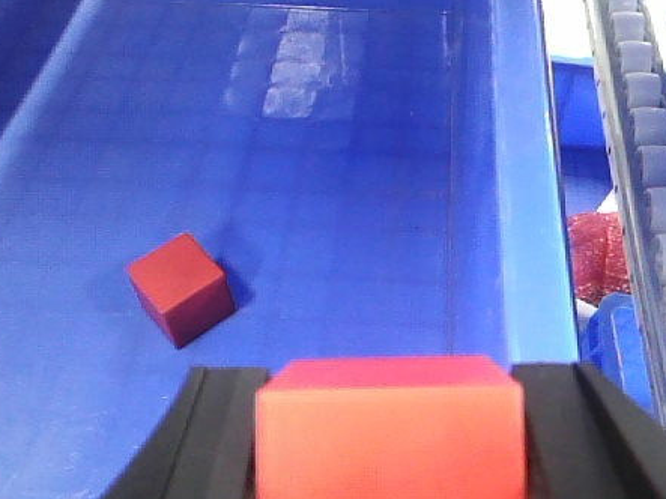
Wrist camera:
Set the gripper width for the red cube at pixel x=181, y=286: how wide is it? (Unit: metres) 0.039 m, roughly.
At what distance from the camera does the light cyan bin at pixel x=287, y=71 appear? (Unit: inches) Depth: 20.7 in.
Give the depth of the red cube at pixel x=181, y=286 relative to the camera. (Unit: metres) Its depth is about 0.363 m.
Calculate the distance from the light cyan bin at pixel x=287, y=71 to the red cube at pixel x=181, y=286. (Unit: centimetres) Roughly 21.3 cm.
